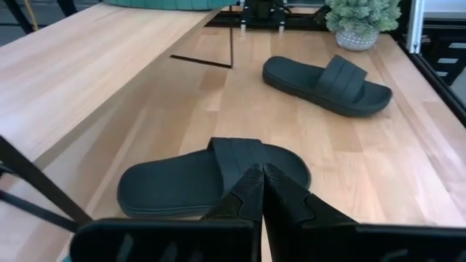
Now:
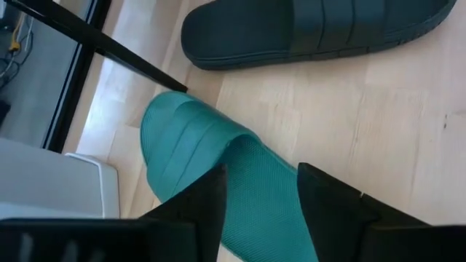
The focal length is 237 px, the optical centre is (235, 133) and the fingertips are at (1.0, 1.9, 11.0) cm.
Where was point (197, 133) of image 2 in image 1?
out of view
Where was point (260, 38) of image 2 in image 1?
[192, 194]
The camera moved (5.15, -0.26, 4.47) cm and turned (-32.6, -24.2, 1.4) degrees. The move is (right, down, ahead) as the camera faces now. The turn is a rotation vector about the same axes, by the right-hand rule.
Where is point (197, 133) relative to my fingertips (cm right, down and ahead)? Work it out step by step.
Same point in image 1: out of view, so can't triangulate
Depth ~ 18.9 cm
Right of the camera = (x - centre x) * depth / focal length = (197 - 235) * 18.9 / 237 = -3.0 cm
Down from the camera = (y - centre y) * depth / focal length = (133 - 133) * 18.9 / 237 = 0.0 cm
From the fingertips = (right, down, depth) - fingertips = (-3.0, 0.0, 18.9) - (1.0, 1.9, 11.0) = (-4.0, -1.9, 7.9) cm
If I closed now, would that point be between the fingertips? no
